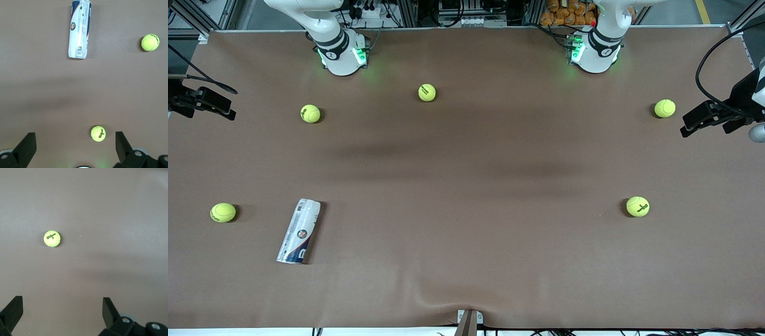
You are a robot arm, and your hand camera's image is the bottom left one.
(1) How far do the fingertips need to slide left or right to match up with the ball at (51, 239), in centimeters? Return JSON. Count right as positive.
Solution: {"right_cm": -7.0}
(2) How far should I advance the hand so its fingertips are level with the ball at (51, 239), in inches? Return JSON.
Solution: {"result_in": 15.4}
